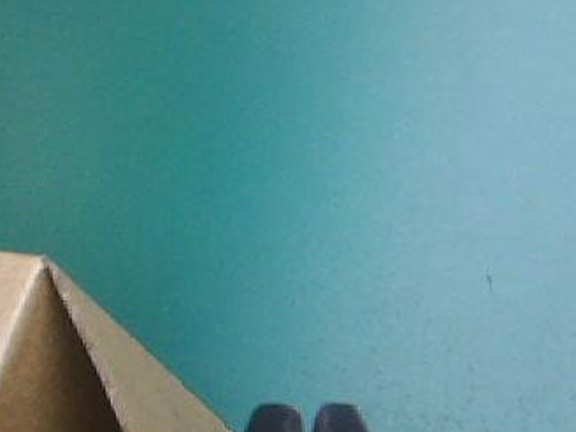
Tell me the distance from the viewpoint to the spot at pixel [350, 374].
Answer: Around 0.39 metres.
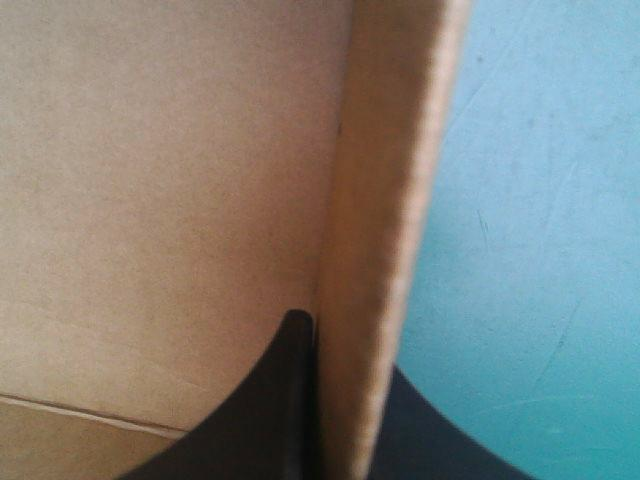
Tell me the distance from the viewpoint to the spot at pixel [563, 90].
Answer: Around 0.17 metres.
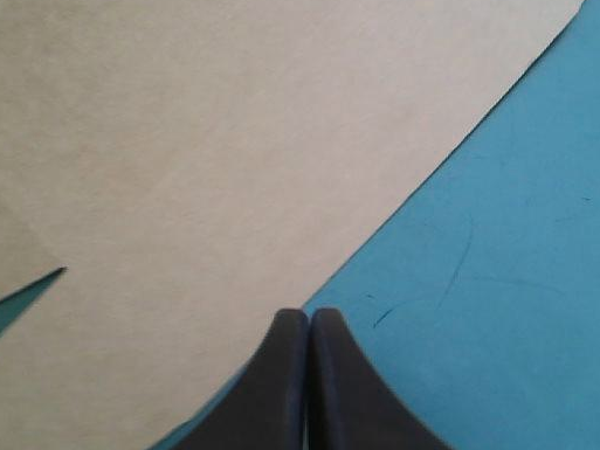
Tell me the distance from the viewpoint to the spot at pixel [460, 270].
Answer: Around 0.28 metres.
